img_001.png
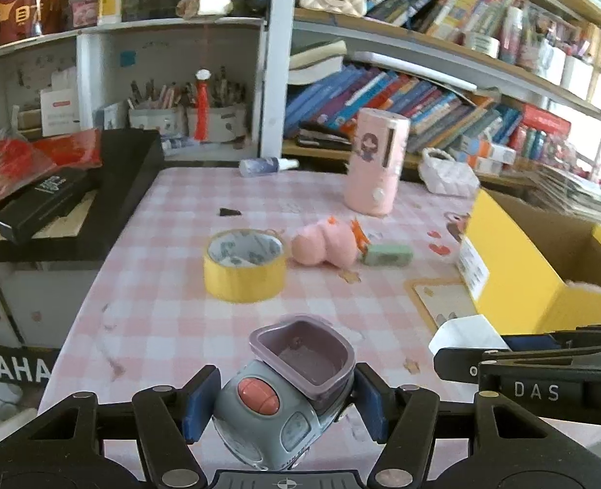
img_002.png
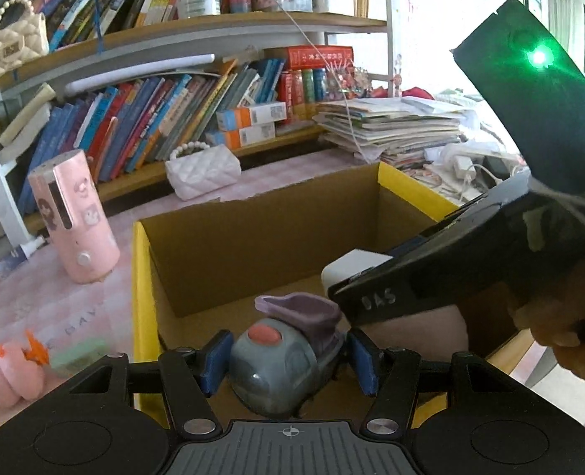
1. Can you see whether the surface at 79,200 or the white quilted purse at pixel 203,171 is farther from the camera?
The white quilted purse at pixel 203,171.
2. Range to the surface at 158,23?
43.1 cm.
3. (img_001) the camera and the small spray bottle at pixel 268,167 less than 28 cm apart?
No.
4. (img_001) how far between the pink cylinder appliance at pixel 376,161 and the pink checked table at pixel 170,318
38.0 cm.
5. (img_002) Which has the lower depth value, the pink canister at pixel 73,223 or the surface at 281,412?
The surface at 281,412.
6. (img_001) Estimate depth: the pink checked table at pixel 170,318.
33.3 cm.
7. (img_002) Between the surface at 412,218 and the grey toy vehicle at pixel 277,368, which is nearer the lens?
The grey toy vehicle at pixel 277,368.
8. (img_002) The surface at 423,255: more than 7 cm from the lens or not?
Yes.
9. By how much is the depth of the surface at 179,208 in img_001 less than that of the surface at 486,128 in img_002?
61.0 cm.
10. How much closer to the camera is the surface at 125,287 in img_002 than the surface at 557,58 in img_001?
30.3 cm.
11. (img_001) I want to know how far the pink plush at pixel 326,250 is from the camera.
42.8 cm.
